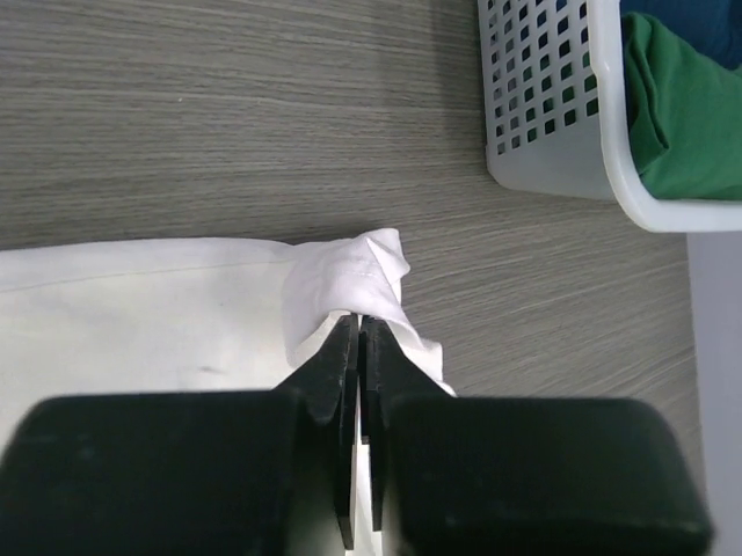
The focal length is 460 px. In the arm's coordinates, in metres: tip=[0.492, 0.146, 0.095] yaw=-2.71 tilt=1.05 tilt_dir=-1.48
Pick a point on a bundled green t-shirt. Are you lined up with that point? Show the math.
Bundled green t-shirt: pixel (684, 101)
Where the gripper would land if it went straight down: (364, 332)
Error right in the image ≈ 0.145 m
Error up in the image ≈ 0.102 m
Image right, in the arm's axes = (cos(yaw), sin(yaw)) = (cos(-2.71), sin(-2.71)) = (-0.908, -0.418)
Image up, in the arm's axes = (-sin(yaw), cos(yaw)) = (0.418, -0.908)
Move = error right * image right + error up * image up = 0.145 * (-0.908, -0.418) + 0.102 * (0.418, -0.908) = (-0.089, -0.153) m
Goal = tip + move = (0.492, 0.146) + (-0.089, -0.153) = (0.403, -0.007) m
Length of the move = sqrt((-0.089)^2 + (-0.153)^2) = 0.177 m
Lined up (within 0.02 m)? 0.177 >= 0.02, so no
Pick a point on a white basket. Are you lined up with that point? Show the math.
White basket: pixel (558, 145)
Where the gripper would land if it went straight down: (364, 332)
Error right in the image ≈ 0.106 m
Error up in the image ≈ 0.086 m
Image right, in the arm's axes = (cos(yaw), sin(yaw)) = (cos(-2.71), sin(-2.71)) = (-0.908, -0.418)
Image up, in the arm's axes = (-sin(yaw), cos(yaw)) = (0.418, -0.908)
Move = error right * image right + error up * image up = 0.106 * (-0.908, -0.418) + 0.086 * (0.418, -0.908) = (-0.060, -0.122) m
Goal = tip + move = (0.492, 0.146) + (-0.060, -0.122) = (0.432, 0.024) m
Length of the move = sqrt((-0.060)^2 + (-0.122)^2) = 0.136 m
Lined up (within 0.02 m)? 0.136 >= 0.02, so no
